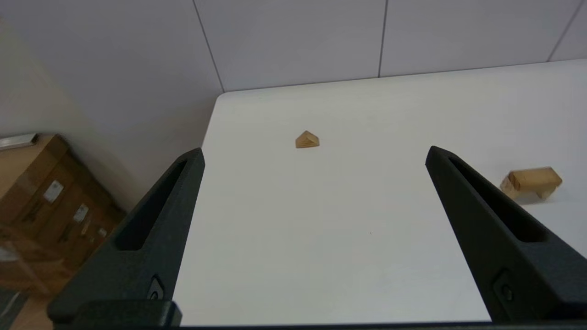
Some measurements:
Query: What's the z-distance of the spot at pixel (563,105) from the camera? Measure in mm. Spell it out.
Result: six hundred one millimetres
Query: What's nearer the camera in this picture, the plain rectangular block at (536,175) or the triangular wedge at (307,139)?
Result: the plain rectangular block
Query: I'm checking: the arched block at (545,193) further than 750 millimetres from the camera?
Result: no
